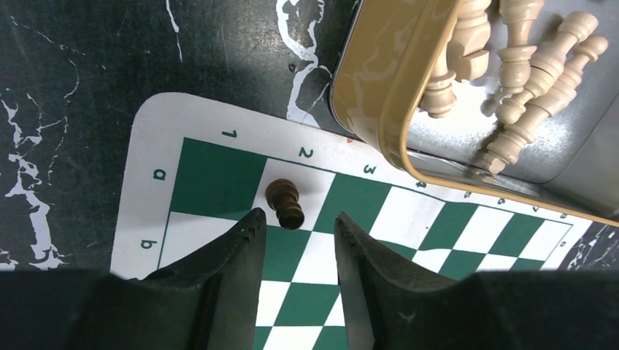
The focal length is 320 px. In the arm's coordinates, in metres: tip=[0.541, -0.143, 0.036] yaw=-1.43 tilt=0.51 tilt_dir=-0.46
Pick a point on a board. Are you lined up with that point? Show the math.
Board: at (212, 149)
Spot straight below the gripper: (298, 215)
Offset right in the image ~ -0.036 m
Offset up in the image ~ 0.032 m
Image right, in the arm's axes = (cos(yaw), sin(yaw)) = (cos(-1.43), sin(-1.43)) = (0.140, -0.990)
Image up, in the arm's axes = (-sin(yaw), cos(yaw)) = (0.990, 0.140)
Move = offset right * image right + offset up * image up = -0.036 * (0.140, -0.990) + 0.032 * (0.990, 0.140) = (0.027, 0.040) m
Target = tip + move = (0.541, -0.143) + (0.027, 0.040) = (0.568, -0.103) m
Distance to move = sqrt(0.027**2 + 0.040**2) = 0.048 m
Lined up (within 0.02 m)? 0.048 >= 0.02, so no
